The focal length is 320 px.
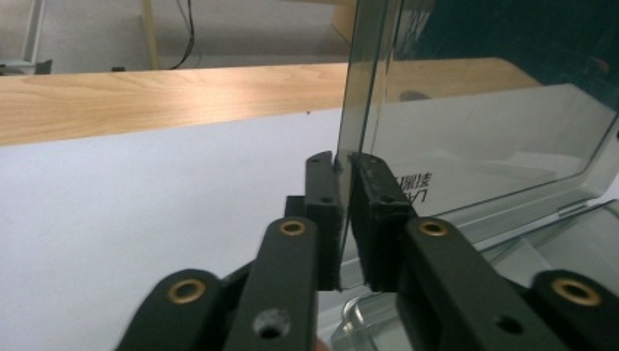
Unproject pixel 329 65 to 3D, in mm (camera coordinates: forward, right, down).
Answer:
(354, 22, -123)

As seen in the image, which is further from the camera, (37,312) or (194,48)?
(194,48)

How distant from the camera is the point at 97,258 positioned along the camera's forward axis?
14.3 centimetres

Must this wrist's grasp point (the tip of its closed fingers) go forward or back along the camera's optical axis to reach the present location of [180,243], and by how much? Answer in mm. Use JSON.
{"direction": "forward", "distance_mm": 42}

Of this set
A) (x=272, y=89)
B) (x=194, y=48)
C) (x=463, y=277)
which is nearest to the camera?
(x=463, y=277)

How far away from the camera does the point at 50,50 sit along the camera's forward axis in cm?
135.5

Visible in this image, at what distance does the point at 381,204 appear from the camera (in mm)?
80

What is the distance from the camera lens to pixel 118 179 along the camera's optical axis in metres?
0.172

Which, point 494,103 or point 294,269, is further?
point 494,103

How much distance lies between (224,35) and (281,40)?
0.320m

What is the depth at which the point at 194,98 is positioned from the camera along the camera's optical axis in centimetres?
26.6

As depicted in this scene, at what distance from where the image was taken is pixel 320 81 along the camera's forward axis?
0.328 m

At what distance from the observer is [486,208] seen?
188mm

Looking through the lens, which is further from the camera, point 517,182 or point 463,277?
point 517,182

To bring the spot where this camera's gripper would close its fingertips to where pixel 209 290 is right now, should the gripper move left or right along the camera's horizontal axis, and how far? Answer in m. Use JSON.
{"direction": "left", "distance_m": 0.029}

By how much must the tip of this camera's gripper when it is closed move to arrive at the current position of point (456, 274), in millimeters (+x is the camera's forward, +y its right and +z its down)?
(-56, 17, 11)

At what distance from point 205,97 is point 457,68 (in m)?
0.208

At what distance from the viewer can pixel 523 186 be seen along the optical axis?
0.638 feet

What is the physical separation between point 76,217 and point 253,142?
10.6 centimetres

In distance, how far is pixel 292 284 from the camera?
58 mm

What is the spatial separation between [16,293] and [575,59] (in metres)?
0.282

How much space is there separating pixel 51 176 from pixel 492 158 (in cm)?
23.7

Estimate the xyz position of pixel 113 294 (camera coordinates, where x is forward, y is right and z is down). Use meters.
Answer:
(0.134, -0.084, 0.051)

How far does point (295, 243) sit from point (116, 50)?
1752 millimetres

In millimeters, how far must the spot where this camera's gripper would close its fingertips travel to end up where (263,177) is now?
91

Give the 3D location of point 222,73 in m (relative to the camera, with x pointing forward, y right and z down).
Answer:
(0.298, -0.082, -0.095)

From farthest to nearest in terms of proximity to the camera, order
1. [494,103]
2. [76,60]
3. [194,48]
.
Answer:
[194,48] > [76,60] > [494,103]
